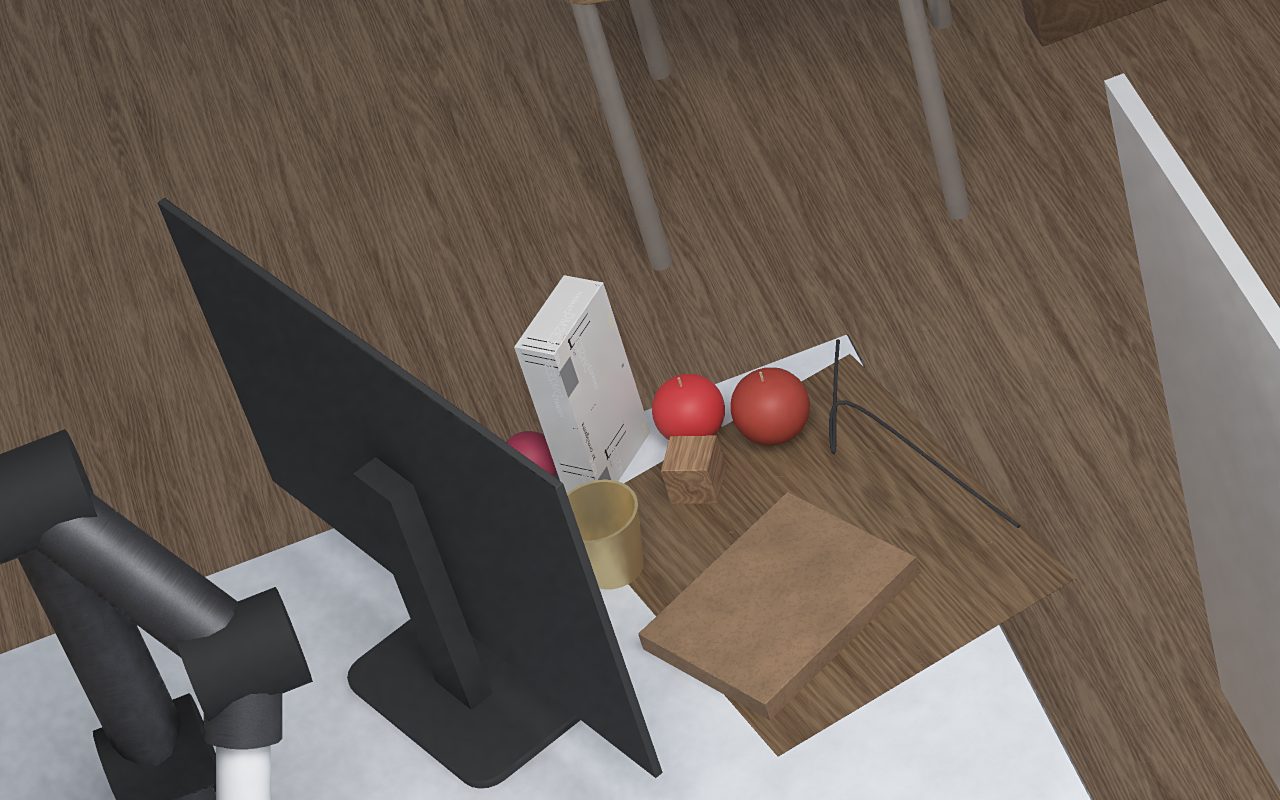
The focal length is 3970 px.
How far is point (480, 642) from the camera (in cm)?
360.7
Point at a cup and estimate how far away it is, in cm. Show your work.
Pixel: (609, 530)
Opposite edges: (596, 480), (630, 582)
Apparent size = √((630 - 596)² + (582 - 480)²) = 108 px
True size ≈ 9.9 cm
Depth = focal length · true size / apparent size = 3970 · 9.9 / 108 = 363.9 cm
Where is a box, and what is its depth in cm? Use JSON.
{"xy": [582, 384], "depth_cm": 363.6}
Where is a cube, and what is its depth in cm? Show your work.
Pixel: (693, 469)
Opposite edges: (693, 436), (693, 502)
Apparent size = 502 - 436 = 66 px
True size ≈ 6.1 cm
Depth = focal length · true size / apparent size = 3970 · 6.1 / 66 = 366.9 cm
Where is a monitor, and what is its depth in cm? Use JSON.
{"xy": [429, 522], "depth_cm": 340.8}
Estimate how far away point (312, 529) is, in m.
4.80
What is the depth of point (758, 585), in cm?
356.0
